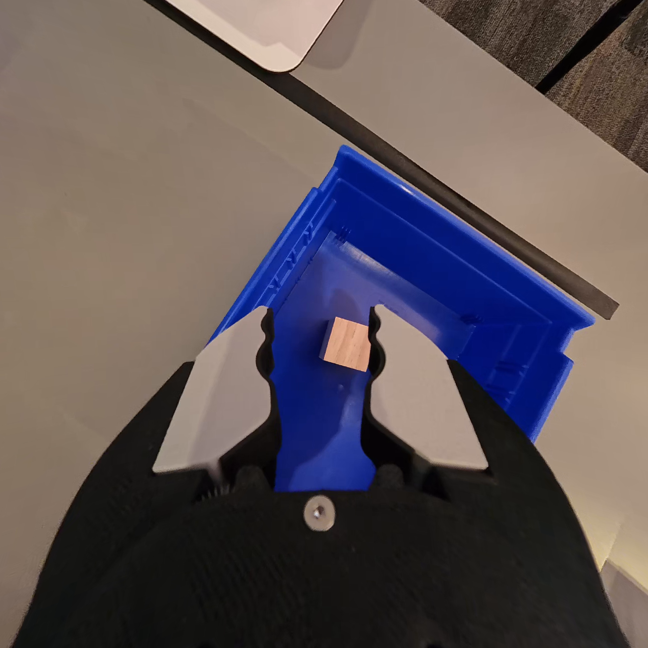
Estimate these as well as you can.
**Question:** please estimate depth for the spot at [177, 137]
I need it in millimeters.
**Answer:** Around 263 mm.

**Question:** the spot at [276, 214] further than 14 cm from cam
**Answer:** yes

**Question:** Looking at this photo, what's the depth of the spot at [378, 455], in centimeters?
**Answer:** I'd say 7.3 cm.

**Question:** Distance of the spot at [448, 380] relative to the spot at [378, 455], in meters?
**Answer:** Just about 0.032 m.

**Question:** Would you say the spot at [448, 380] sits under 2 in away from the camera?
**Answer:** no

